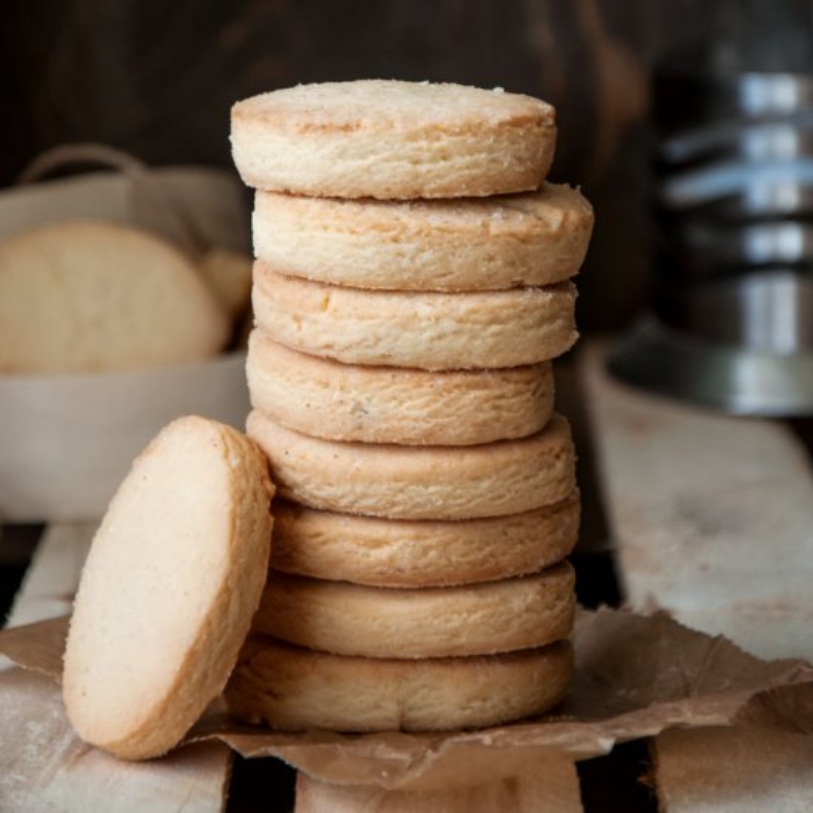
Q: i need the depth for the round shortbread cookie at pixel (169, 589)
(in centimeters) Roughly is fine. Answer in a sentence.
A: The round shortbread cookie at pixel (169, 589) appears at a camera distance of 46 cm.
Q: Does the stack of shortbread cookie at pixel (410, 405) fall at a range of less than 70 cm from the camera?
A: yes
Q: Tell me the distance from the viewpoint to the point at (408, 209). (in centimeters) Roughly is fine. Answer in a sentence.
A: In camera coordinates, the point at (408, 209) has a depth of 46 cm.
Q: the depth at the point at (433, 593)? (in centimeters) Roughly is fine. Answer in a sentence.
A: In this image, the depth of the point at (433, 593) is roughly 47 cm.
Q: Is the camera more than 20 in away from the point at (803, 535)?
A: yes
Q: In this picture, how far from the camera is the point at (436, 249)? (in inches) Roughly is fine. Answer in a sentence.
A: The point at (436, 249) sits 18 in from the camera.
